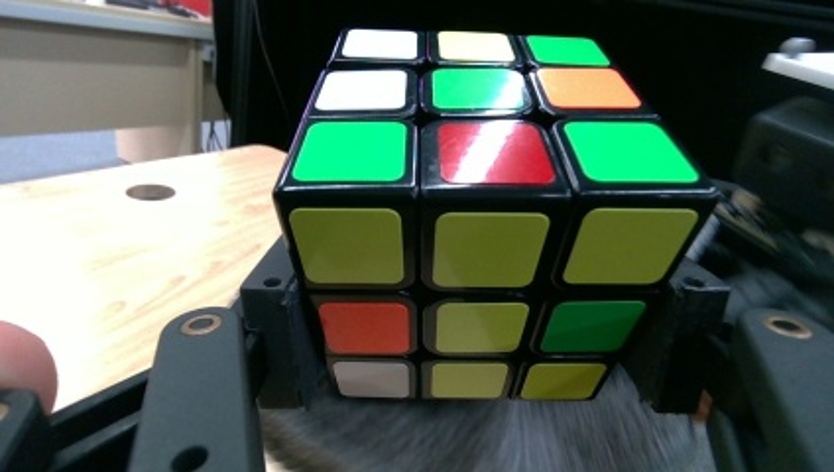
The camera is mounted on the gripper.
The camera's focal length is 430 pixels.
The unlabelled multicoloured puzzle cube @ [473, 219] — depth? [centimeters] Estimated at 6.5 centimeters.
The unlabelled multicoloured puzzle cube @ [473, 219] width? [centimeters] Approximately 6.5 centimeters.
